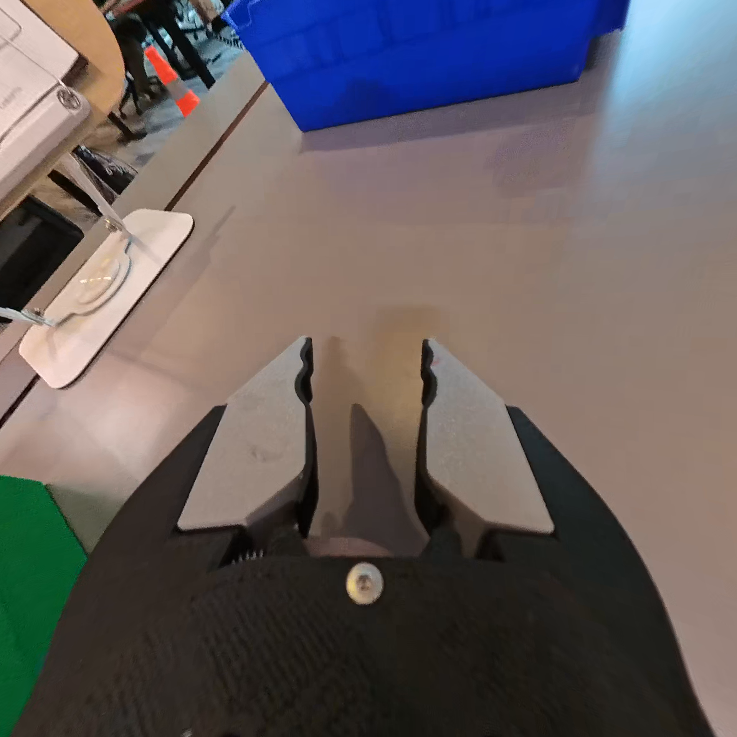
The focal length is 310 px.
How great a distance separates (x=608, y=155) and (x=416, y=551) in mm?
249

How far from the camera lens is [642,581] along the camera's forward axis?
2.11 inches

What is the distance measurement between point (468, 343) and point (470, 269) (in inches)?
2.02

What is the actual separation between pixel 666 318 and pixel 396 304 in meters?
0.13

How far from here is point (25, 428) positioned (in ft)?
0.97

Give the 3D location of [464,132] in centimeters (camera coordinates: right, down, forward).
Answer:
(7.6, -18.7, 24.4)

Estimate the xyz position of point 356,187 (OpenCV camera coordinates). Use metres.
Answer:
(-0.010, -0.155, 0.266)

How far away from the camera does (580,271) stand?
6.44 inches

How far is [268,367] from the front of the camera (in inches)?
4.30

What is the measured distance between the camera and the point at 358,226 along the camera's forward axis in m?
0.24

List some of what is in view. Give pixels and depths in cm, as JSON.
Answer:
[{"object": "bench", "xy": [518, 259], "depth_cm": 18.0}]

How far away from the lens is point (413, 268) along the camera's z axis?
0.675 ft

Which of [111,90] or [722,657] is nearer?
[722,657]

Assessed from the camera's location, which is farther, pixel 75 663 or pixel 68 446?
pixel 68 446

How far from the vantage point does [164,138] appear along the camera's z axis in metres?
2.99

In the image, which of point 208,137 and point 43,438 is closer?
point 43,438

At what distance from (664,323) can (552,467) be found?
0.12m

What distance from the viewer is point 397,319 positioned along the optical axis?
0.19 meters
